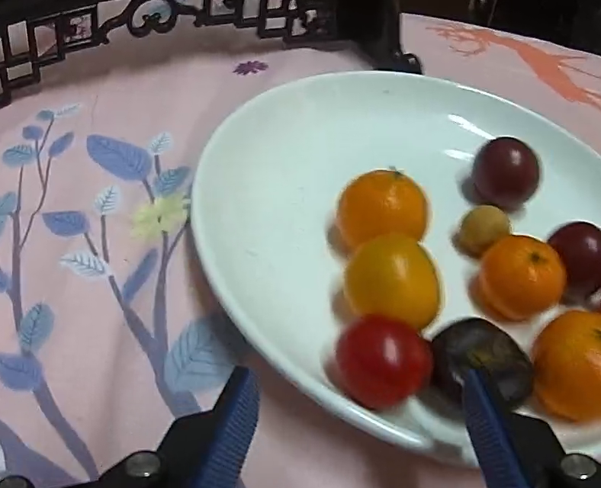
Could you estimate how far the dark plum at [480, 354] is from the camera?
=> 15.1 cm.
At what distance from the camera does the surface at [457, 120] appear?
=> 29.2 cm.
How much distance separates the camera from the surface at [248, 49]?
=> 36.2 cm.
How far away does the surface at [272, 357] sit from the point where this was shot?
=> 13.9 cm.
